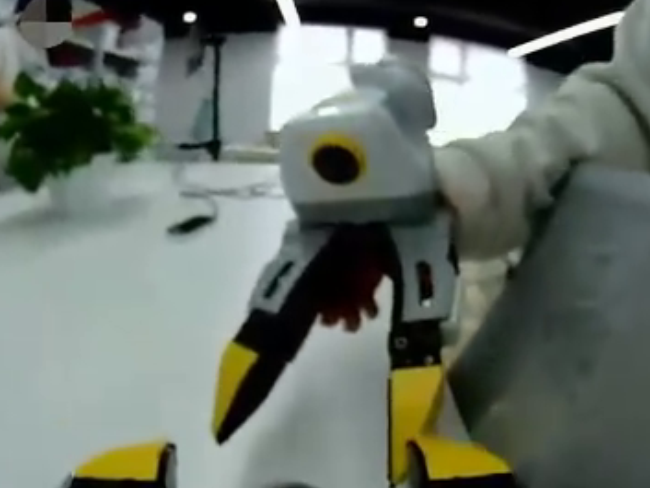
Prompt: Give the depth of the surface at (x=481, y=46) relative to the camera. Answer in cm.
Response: The depth is 478.4 centimeters.

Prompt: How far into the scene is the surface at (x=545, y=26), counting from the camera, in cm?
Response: Depth: 387.2 centimeters.

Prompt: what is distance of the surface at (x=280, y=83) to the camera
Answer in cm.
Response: 488.2 centimeters from the camera.

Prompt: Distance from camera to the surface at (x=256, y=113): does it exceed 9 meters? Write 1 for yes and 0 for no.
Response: 0

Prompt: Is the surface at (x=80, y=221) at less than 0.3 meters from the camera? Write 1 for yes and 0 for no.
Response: 0

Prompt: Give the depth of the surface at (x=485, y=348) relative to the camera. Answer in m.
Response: About 0.274 meters.

